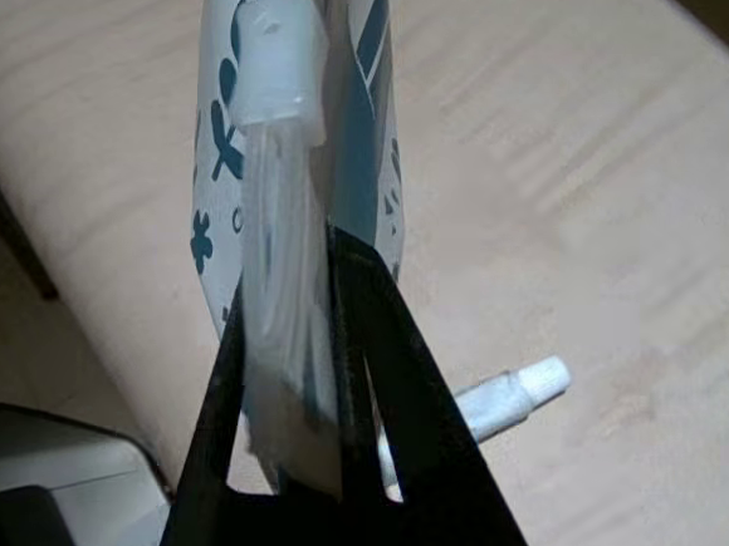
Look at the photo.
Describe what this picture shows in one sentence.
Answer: A black gripper holds a translucent white-capped item in front of a pale packet with dark blue shapes, above a light beige surface where a small white tube lies.
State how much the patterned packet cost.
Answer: Can't tell from the photo.
Let me check the distance from the surface at (157, 397) to the small white tube at (502, 402). Round it.
Answer: 10 centimetres
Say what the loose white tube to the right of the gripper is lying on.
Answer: A light beige surface.
